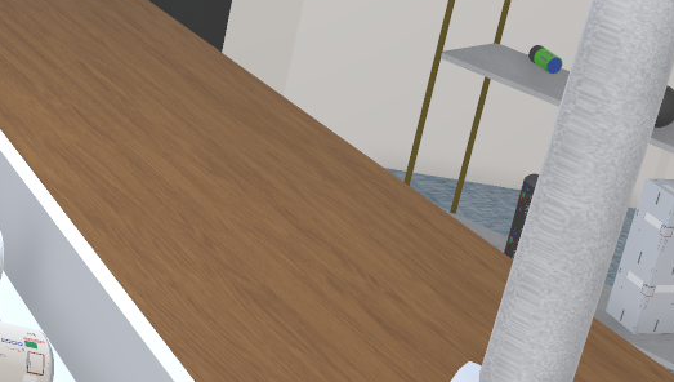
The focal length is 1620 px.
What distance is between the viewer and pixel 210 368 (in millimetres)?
1047

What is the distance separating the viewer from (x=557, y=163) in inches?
29.05

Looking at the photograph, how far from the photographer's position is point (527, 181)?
87.47 inches

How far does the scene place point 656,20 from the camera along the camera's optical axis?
27.95 inches

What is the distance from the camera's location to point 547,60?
7.316 feet

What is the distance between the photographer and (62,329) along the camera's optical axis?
1008 millimetres

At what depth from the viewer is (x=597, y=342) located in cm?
122.0

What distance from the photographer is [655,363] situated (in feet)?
3.96

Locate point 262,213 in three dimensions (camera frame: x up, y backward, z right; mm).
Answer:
(-18, -1320, -61)

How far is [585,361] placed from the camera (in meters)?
1.18
